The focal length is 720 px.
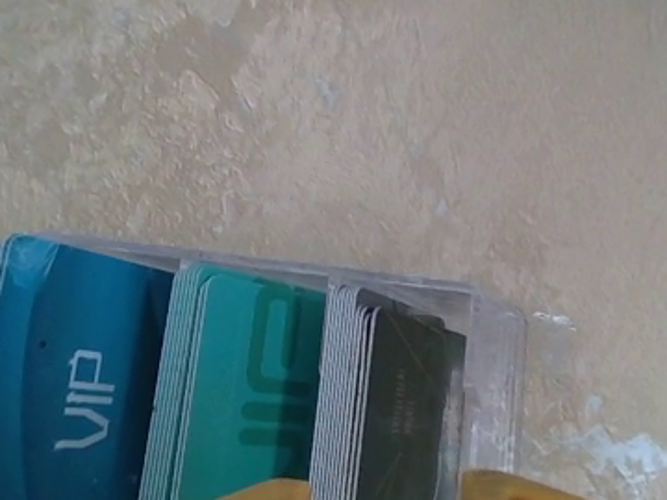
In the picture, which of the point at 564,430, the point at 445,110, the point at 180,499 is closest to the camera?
the point at 180,499

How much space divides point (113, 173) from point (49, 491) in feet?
0.362

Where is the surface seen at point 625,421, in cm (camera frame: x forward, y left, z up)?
(20.0, -8.2, -4.8)

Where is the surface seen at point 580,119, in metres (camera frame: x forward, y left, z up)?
(0.219, -0.077, 0.041)

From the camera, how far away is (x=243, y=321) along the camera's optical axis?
0.532 ft

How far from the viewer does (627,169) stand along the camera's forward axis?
0.214 metres

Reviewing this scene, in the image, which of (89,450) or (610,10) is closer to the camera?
(89,450)

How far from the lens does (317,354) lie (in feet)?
0.576

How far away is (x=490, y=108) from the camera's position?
223 mm

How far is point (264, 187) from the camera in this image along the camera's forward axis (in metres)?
0.225

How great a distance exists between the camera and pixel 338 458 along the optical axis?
15.2 centimetres

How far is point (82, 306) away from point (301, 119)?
0.325 ft

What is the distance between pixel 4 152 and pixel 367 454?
6.25 inches

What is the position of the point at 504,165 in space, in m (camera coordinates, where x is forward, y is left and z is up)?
(0.219, -0.053, 0.026)

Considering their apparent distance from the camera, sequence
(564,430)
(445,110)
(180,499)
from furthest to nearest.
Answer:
(445,110), (564,430), (180,499)

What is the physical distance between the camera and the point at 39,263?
0.493ft

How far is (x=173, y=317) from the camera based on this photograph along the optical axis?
0.157 metres

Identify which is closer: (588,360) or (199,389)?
(199,389)

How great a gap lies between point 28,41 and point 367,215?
0.130 metres

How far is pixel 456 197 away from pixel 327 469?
9.9cm

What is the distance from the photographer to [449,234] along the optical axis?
21.6 centimetres

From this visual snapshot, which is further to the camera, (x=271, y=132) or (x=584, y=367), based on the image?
(x=271, y=132)

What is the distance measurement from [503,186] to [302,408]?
94 millimetres
